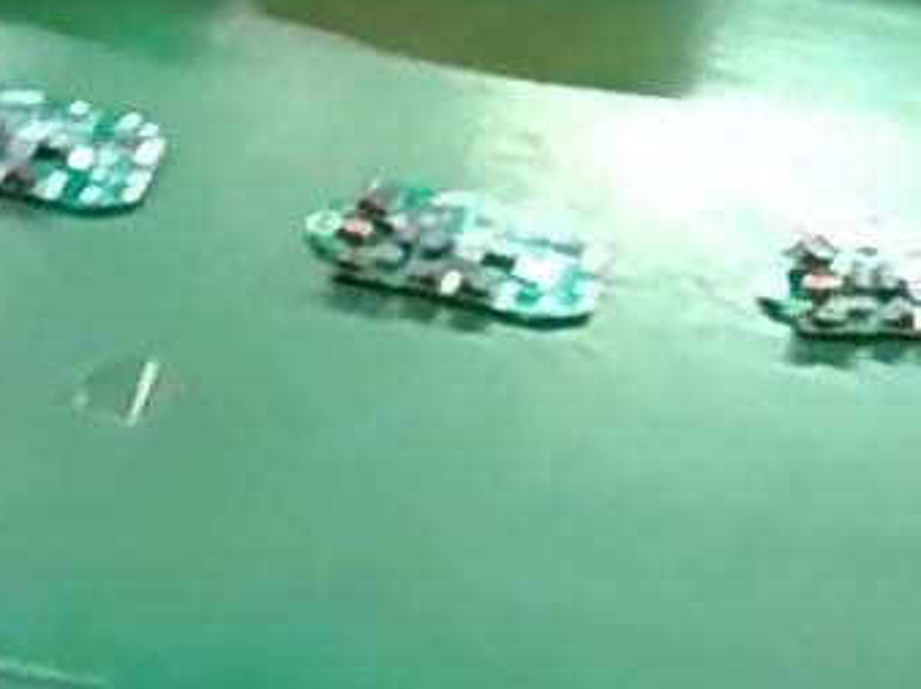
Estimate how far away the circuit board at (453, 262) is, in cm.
61.8
